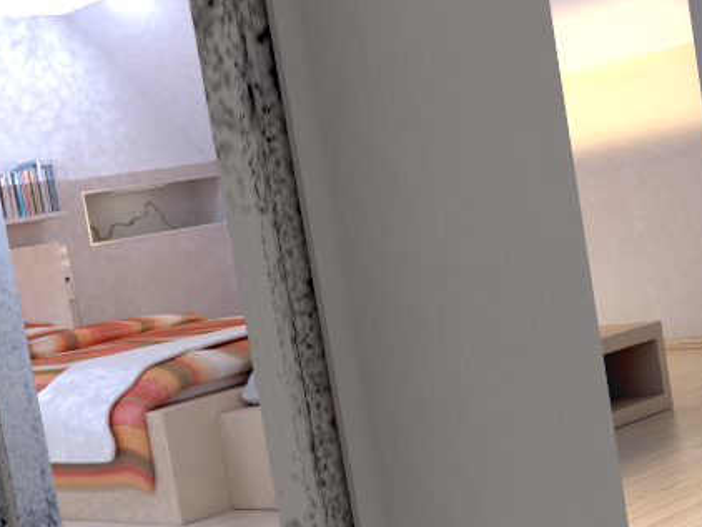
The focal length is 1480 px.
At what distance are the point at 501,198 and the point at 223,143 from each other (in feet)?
1.32

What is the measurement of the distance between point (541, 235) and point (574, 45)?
4.95m

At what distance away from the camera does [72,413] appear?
468 cm

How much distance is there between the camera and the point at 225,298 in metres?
8.67

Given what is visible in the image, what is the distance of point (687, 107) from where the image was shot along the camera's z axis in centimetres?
664

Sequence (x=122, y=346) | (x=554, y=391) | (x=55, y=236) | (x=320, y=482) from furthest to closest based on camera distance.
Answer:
(x=55, y=236), (x=122, y=346), (x=320, y=482), (x=554, y=391)

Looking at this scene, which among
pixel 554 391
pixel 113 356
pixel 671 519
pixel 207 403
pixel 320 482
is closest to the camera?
pixel 554 391

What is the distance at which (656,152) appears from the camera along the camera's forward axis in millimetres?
6772

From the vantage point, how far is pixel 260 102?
7.19ft

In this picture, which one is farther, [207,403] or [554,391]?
[207,403]

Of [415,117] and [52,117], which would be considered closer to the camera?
[415,117]

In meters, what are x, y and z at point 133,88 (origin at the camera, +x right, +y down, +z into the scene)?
(-1.22, -0.98, 8.35)

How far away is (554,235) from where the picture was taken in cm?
196

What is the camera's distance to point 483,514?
6.92 feet

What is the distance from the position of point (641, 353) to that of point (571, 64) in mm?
2042

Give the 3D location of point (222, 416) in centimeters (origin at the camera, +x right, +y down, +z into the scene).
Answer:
(-40, 48, 457)

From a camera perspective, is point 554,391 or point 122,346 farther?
point 122,346

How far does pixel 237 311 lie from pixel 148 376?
4109mm

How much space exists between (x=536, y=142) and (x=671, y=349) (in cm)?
502

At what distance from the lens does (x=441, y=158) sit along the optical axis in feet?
6.81

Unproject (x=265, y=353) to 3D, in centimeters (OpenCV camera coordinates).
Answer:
(-12, 13, 212)

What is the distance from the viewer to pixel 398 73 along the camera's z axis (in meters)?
2.11

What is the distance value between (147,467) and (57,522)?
1613 mm
